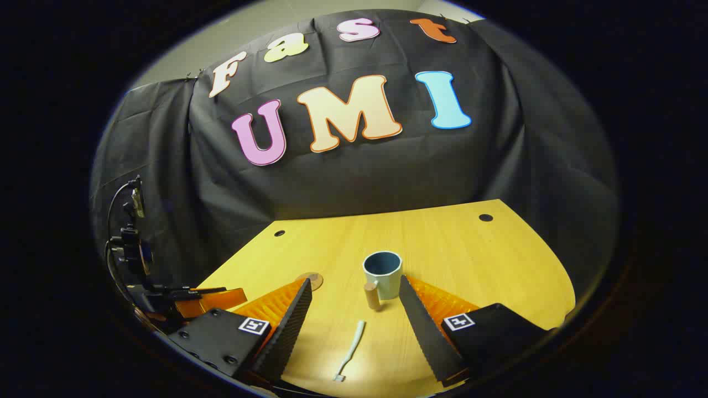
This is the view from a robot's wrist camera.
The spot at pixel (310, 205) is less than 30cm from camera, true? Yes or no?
No.
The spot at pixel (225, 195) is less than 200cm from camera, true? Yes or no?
Yes.
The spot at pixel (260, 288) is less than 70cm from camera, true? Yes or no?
Yes.
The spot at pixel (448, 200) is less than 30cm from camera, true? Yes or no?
No.
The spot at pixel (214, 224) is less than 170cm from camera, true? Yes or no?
Yes.
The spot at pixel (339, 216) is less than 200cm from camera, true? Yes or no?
Yes.
